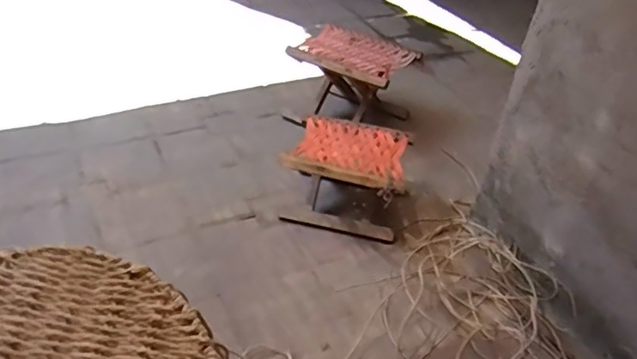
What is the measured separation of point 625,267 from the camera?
1.032m

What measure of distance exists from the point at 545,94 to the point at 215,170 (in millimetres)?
836

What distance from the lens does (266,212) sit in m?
1.379

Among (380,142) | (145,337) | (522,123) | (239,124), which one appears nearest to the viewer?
(145,337)

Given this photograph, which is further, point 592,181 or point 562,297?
point 562,297

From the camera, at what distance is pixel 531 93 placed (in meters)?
1.137

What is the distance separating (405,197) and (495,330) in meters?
0.480

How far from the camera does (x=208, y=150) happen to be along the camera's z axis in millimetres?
1567

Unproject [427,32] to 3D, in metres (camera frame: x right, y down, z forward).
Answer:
(0.485, -0.657, 2.477)

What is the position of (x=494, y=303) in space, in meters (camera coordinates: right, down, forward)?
(0.392, 0.276, 1.235)

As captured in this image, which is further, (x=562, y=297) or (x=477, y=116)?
(x=477, y=116)

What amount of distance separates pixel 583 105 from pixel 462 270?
0.489 meters

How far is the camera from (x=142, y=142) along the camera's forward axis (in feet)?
5.204

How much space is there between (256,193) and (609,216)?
2.653ft

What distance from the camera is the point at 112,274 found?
1.464 ft

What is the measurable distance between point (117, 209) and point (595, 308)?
1.103 m

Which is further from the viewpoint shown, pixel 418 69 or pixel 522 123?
pixel 418 69

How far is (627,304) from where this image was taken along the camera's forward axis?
1.042m

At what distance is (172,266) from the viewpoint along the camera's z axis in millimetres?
1206

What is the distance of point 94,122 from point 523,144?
118.4 centimetres

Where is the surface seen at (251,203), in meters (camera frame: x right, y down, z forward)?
(-0.169, 0.059, 1.394)

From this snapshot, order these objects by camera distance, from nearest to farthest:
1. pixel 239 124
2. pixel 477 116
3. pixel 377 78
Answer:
pixel 377 78
pixel 239 124
pixel 477 116

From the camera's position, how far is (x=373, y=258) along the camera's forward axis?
128.3 centimetres
